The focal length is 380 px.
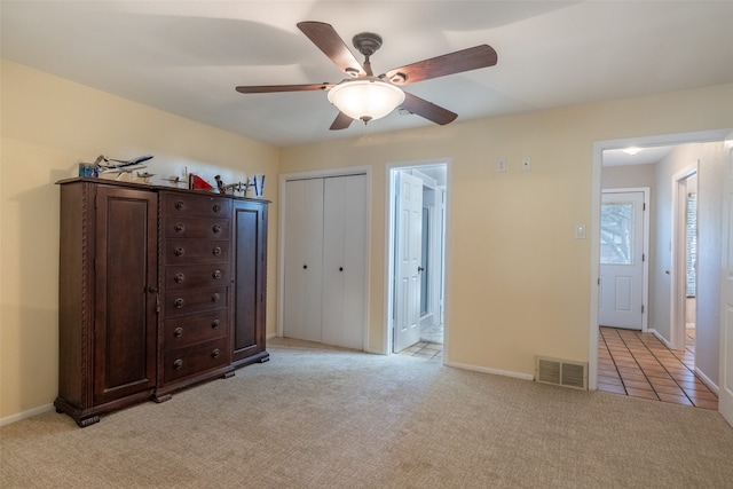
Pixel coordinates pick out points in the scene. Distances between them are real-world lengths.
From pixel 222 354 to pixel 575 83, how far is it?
11.6ft

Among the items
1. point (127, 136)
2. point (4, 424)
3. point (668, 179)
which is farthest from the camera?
point (668, 179)

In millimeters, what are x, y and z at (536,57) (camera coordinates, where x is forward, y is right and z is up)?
(2359, 1053, 1156)

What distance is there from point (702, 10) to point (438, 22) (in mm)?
1282

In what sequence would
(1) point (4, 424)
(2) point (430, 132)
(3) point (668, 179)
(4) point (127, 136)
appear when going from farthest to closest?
(3) point (668, 179)
(2) point (430, 132)
(4) point (127, 136)
(1) point (4, 424)

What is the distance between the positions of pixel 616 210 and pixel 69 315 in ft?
21.3

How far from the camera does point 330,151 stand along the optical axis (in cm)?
439

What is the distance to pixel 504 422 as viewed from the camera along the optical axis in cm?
257

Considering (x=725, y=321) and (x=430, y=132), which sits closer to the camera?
(x=725, y=321)

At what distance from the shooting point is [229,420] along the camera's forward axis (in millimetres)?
2553

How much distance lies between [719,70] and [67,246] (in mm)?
4547

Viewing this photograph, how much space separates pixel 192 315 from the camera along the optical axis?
10.2ft

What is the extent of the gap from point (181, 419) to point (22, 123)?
2260 mm

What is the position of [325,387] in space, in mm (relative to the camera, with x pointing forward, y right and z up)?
(3133, -334, -1177)

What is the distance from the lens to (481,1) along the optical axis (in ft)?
5.98

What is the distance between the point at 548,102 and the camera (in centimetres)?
311

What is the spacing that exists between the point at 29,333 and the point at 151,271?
851 mm

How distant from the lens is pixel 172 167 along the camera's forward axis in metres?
3.51

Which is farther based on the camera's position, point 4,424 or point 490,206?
point 490,206

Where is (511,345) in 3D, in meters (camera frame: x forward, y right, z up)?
(3.43, 1.30, -0.91)

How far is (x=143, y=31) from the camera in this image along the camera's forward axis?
7.04ft

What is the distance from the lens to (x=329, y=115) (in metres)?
3.50
